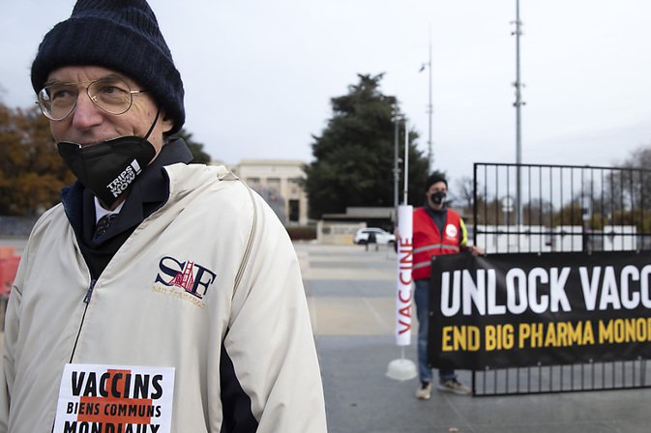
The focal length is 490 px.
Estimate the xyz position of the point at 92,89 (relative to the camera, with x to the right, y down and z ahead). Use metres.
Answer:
(-0.60, -0.33, 1.27)

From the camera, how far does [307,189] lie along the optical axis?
53.4 metres

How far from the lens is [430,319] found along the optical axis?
14.1ft

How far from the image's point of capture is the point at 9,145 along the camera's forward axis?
39003 mm

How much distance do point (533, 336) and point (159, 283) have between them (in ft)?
13.2

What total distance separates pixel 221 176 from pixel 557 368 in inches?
216

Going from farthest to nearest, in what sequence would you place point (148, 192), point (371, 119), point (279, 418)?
point (371, 119) > point (148, 192) > point (279, 418)

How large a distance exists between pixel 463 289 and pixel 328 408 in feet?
5.03

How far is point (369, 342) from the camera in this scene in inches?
250

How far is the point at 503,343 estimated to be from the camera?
4.33m

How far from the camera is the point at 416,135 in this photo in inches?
2000

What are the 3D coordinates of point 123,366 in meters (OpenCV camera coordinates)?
(-0.45, 0.33, 1.09)

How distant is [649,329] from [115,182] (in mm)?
4975

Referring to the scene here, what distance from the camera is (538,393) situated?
4474mm

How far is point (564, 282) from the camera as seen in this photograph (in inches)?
174

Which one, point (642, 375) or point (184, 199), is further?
point (642, 375)

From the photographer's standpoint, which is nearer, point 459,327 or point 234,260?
point 234,260

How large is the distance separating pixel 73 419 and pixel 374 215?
51002 millimetres

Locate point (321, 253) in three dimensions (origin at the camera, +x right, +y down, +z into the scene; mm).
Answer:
(-199, 1961, 25856)

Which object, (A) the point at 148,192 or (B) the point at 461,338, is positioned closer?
(A) the point at 148,192

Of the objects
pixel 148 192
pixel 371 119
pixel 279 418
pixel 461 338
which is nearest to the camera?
pixel 279 418

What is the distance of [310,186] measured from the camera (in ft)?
172

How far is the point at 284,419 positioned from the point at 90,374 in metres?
0.45
